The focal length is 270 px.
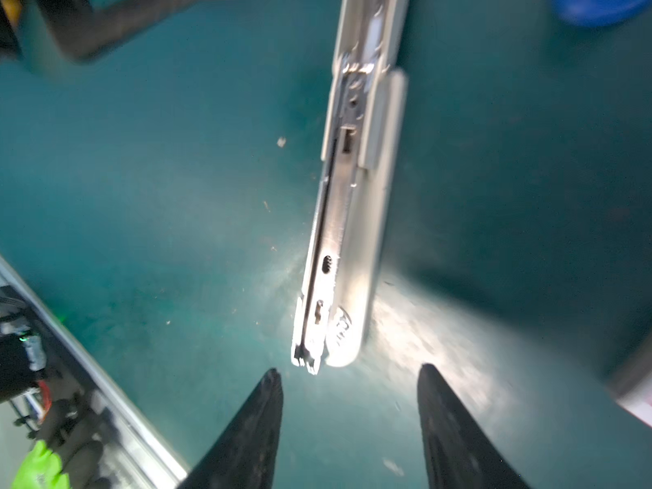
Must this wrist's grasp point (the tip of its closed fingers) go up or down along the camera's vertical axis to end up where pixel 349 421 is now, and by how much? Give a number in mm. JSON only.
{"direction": "down", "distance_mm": 55}

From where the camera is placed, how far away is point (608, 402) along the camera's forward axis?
0.368 feet

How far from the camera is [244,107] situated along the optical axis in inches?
7.10

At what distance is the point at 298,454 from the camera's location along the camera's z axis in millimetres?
193

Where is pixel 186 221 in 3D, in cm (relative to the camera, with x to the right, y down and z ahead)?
(-10.6, -1.8, 21.8)

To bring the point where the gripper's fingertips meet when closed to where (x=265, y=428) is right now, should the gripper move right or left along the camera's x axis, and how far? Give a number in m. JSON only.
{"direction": "left", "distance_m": 0.023}

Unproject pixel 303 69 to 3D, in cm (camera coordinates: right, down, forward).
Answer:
(-1.3, -9.8, 15.8)

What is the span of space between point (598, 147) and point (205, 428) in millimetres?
300

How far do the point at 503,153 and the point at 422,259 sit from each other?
0.06m

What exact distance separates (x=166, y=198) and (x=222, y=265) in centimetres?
7.4

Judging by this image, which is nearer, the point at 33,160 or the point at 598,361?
the point at 598,361

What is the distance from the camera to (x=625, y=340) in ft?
0.35

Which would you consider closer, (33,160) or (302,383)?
(302,383)

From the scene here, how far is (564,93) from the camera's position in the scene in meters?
0.10

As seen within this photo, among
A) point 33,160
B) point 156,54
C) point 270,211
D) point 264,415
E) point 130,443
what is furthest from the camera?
point 33,160

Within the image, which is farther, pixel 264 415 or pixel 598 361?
pixel 598 361

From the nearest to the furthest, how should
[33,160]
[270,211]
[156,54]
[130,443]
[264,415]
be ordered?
[264,415], [270,211], [156,54], [130,443], [33,160]

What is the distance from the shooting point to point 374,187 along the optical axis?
0.460 ft

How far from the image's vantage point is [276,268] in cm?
18.4

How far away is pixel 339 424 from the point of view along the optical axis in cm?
17.6

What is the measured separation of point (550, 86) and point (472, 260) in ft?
0.26

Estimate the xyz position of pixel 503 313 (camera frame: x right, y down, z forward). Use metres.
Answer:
(0.084, 0.030, 0.126)

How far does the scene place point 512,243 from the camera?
0.12 m

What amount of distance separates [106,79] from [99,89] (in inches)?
0.53

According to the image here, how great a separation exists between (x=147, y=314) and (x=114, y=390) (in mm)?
97

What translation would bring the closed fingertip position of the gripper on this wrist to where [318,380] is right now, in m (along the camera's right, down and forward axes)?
(-0.010, 0.036, 0.082)

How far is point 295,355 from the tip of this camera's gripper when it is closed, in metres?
0.05
